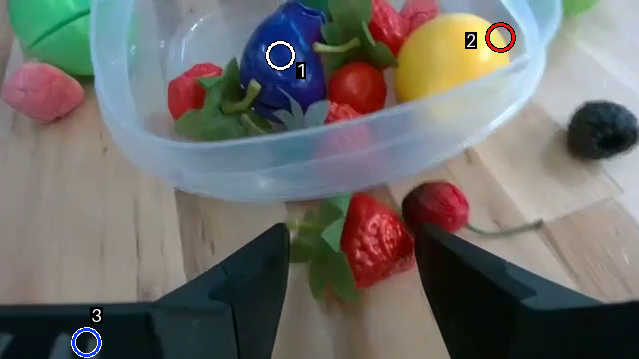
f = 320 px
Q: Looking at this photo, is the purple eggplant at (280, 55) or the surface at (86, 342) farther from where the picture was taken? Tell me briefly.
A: Farther: the purple eggplant at (280, 55)
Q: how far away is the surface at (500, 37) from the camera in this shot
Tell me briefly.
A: 11.8 cm or so.
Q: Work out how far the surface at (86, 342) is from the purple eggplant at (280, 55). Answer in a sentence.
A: I'd say 11.0 cm.
